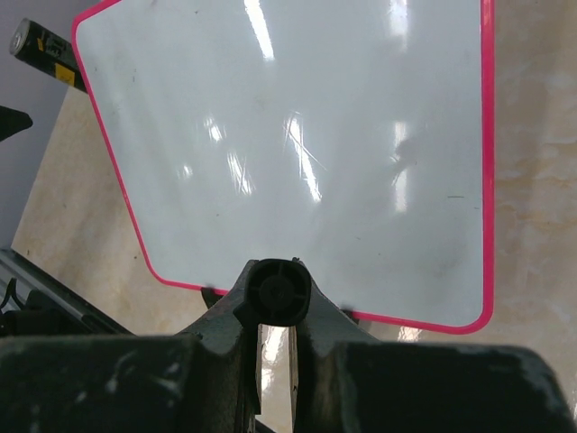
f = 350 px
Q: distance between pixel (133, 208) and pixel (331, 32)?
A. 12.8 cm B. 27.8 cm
B
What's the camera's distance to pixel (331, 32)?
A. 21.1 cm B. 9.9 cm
A
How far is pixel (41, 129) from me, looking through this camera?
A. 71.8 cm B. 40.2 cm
A
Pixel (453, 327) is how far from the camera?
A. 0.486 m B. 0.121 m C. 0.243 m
C
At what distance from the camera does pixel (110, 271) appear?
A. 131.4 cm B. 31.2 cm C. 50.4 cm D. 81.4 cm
C
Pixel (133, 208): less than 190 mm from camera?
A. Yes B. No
B
